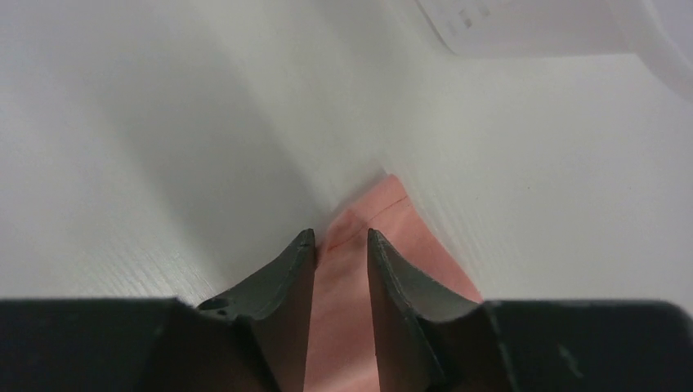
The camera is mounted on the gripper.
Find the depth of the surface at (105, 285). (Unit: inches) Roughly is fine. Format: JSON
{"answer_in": 5}

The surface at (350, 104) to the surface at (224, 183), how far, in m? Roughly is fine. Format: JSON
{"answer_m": 0.06}

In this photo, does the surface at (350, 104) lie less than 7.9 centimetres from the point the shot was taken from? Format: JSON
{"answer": false}

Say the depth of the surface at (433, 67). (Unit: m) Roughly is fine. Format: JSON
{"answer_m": 0.17}

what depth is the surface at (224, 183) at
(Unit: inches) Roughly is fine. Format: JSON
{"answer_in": 6}

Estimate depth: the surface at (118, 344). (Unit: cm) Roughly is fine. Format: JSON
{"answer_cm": 3}

